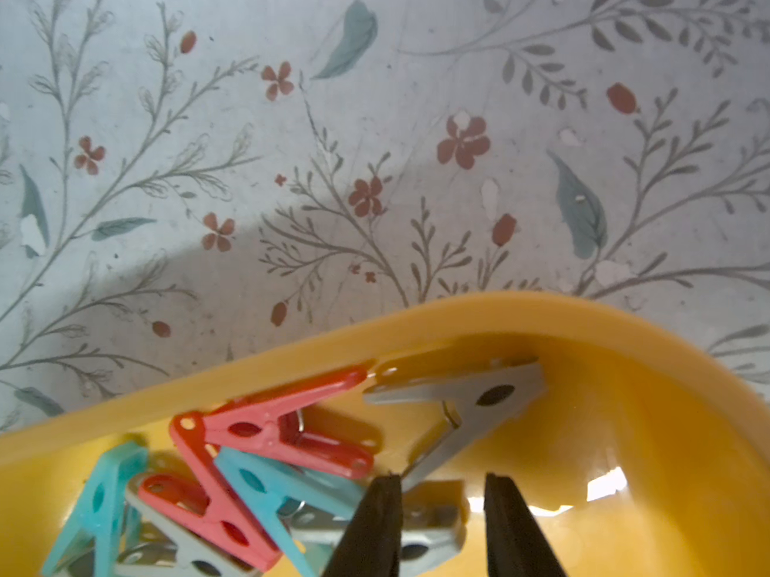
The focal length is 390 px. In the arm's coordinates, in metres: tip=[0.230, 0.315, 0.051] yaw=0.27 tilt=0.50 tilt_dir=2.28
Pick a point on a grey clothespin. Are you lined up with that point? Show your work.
Grey clothespin: at (483, 400)
Going straight down, the gripper lands at: (463, 450)
Offset right in the image ~ 0.005 m
Offset up in the image ~ 0.016 m
Image right, in the arm's axes = (cos(yaw), sin(yaw)) = (cos(0.27), sin(0.27)) = (0.964, 0.267)
Image up, in the arm's axes = (-sin(yaw), cos(yaw)) = (-0.267, 0.964)
Move = offset right * image right + offset up * image up = 0.005 * (0.964, 0.267) + 0.016 * (-0.267, 0.964) = (0.001, 0.017) m
New position = tip + move = (0.230, 0.315) + (0.001, 0.017) = (0.231, 0.332) m
Length of the move = sqrt(0.001**2 + 0.017**2) = 0.017 m
Lined up (within 0.02 m)? 0.017 < 0.02, so yes
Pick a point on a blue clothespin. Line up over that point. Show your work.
Blue clothespin: at (99, 520)
Going straight down, the gripper lands at: (463, 450)
Offset right in the image ~ -0.130 m
Offset up in the image ~ -0.032 m
Image right, in the arm's axes = (cos(yaw), sin(yaw)) = (cos(0.27), sin(0.27)) = (0.964, 0.267)
Image up, in the arm's axes = (-sin(yaw), cos(yaw)) = (-0.267, 0.964)
Move = offset right * image right + offset up * image up = -0.130 * (0.964, 0.267) + (-0.032) * (-0.267, 0.964) = (-0.117, -0.066) m
New position = tip + move = (0.230, 0.315) + (-0.117, -0.066) = (0.113, 0.249) m
Length of the move = sqrt((-0.117)**2 + (-0.066)**2) = 0.134 m
Lined up already (within 0.02 m)? 0.134 >= 0.02, so no
